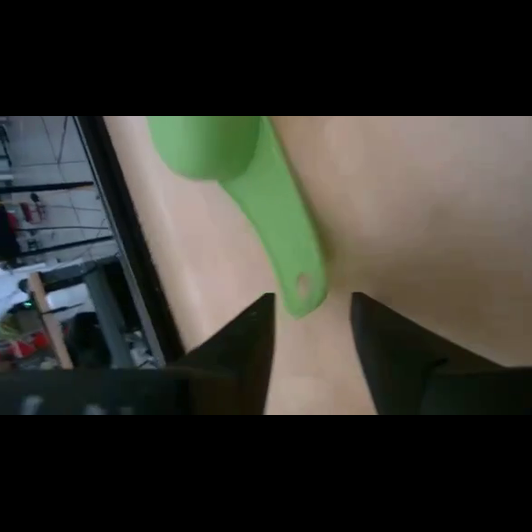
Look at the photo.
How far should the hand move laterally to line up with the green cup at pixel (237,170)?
Left by 3.5 cm
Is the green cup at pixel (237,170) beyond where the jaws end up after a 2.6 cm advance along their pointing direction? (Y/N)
Y
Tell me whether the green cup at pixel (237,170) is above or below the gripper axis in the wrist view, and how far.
Up by 4.6 cm
